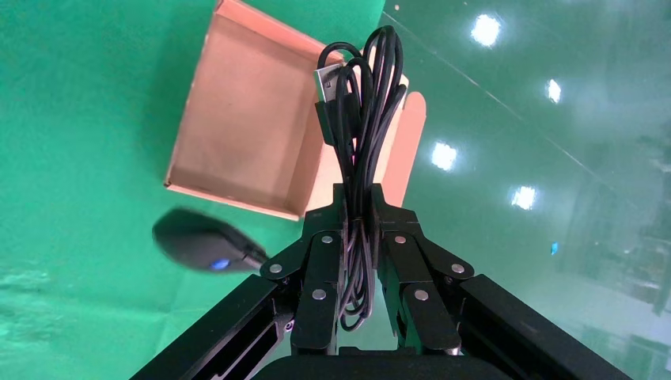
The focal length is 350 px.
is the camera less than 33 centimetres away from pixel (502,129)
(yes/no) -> no
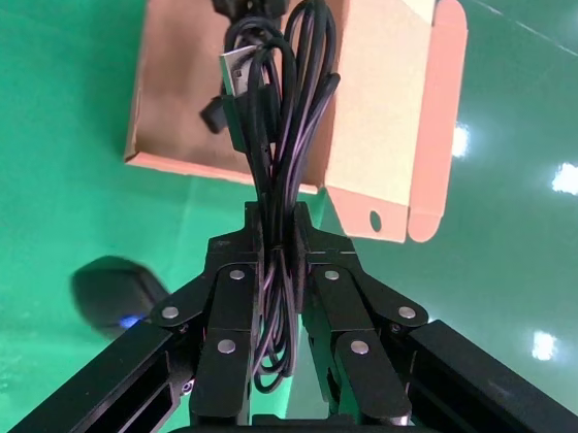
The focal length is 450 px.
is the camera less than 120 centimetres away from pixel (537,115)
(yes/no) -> yes
